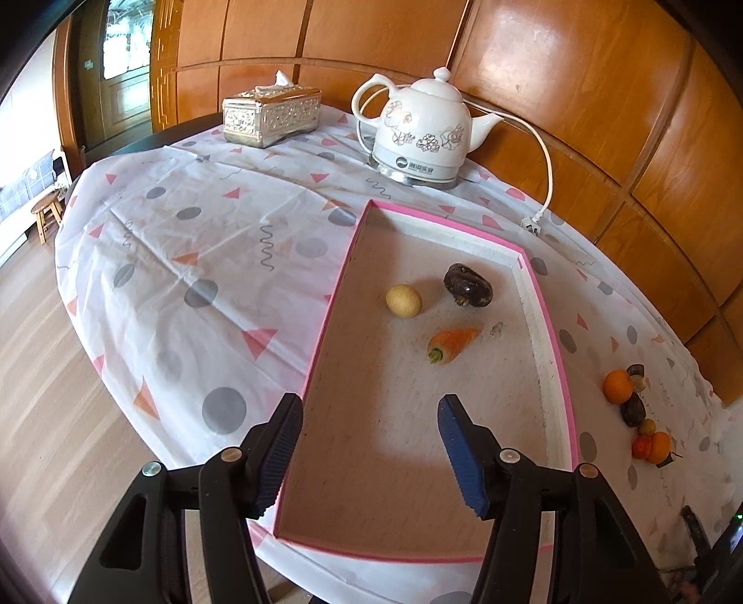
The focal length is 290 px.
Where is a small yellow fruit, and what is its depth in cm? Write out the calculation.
Pixel: (403, 301)
Opposite edges: (385, 301), (422, 301)
Size in pixels = 422 - 385 = 37 px
Real size ~ 2.7 cm
Depth = focal length * real size / size in pixels = 290 * 2.7 / 37 = 21.2 cm
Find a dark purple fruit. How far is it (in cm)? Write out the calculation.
Pixel: (467, 285)
Opposite edges: (445, 273), (489, 304)
Size in pixels = sqrt((489 - 445)**2 + (304 - 273)**2) = 54 px
Real size ~ 4.5 cm
Depth = focal length * real size / size in pixels = 290 * 4.5 / 54 = 24.2 cm
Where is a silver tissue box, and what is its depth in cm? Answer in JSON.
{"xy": [272, 114], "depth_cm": 36.9}
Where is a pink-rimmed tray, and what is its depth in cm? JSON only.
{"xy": [511, 371], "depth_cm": 21.3}
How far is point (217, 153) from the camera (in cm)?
37.2
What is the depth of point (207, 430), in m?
0.148
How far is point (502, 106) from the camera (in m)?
0.351
